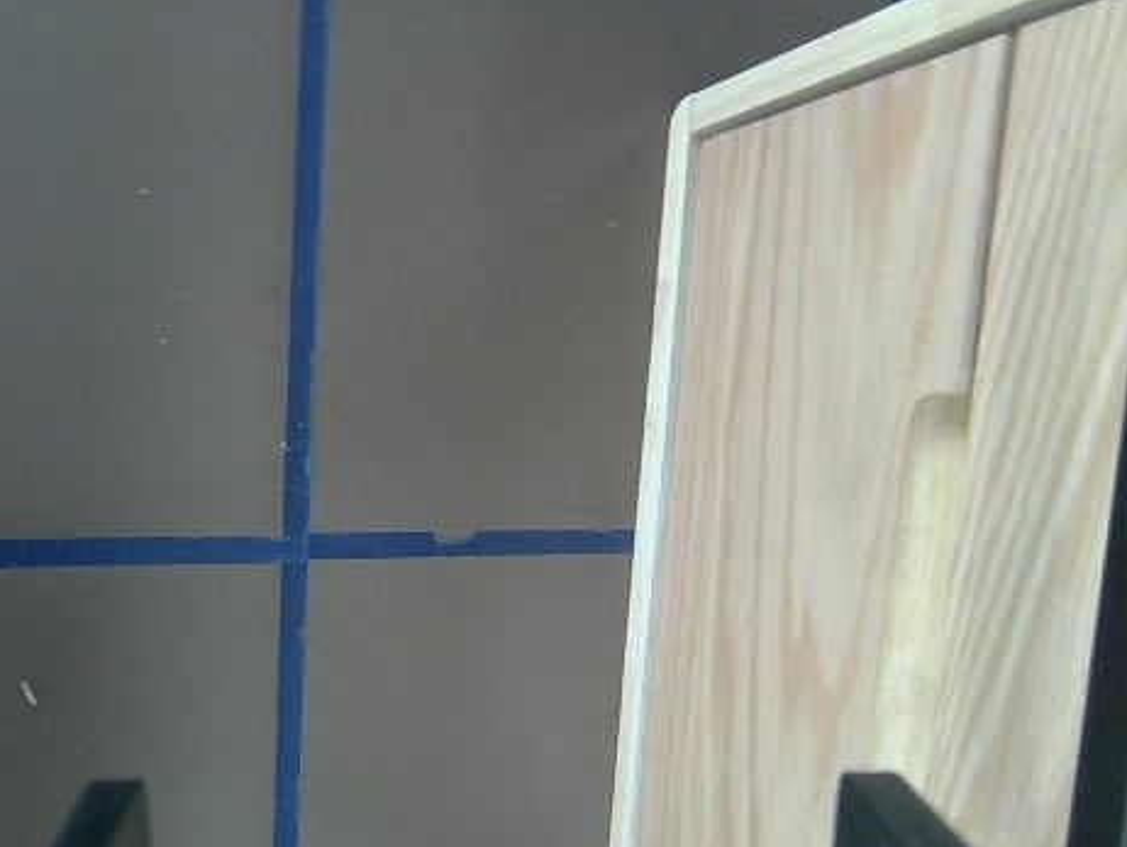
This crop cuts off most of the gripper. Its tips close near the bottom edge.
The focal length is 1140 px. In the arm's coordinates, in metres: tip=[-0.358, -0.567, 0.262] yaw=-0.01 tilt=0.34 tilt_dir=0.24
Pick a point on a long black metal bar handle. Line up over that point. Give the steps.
Long black metal bar handle: at (1116, 845)
Spot straight below the gripper: (222, 564)
Gap right in the image: about 0.129 m
Gap up in the image: about -0.028 m
Image right, in the arm's axes = (cos(yaw), sin(yaw)) = (cos(-0.01), sin(-0.01)) = (1.000, -0.010)
Image up, in the arm's axes = (-sin(yaw), cos(yaw)) = (0.010, 1.000)
Move = gap right * image right + gap up * image up = 0.129 * (1.000, -0.010) + (-0.028) * (0.010, 1.000) = (0.129, -0.029) m
New position = tip + move = (-0.358, -0.567) + (0.129, -0.029) = (-0.229, -0.596) m
Length of the move = sqrt(0.129^2 + (-0.029)^2) = 0.132 m
Lined up to begin with (within 0.02 m)? 0.132 >= 0.02, so no
